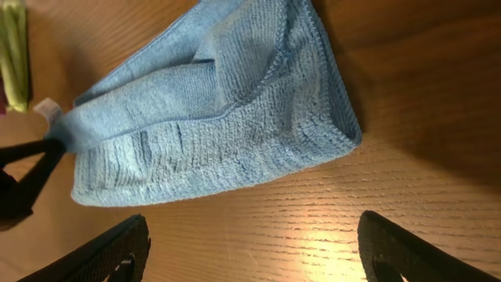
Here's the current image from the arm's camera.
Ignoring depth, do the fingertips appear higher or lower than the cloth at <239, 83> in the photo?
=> Lower.
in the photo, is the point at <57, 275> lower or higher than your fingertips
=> Lower.
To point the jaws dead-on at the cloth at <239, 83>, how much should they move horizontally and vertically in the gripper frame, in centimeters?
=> Left 0.5 cm and up 4.2 cm.
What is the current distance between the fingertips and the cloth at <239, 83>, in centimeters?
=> Roughly 7.8 cm.
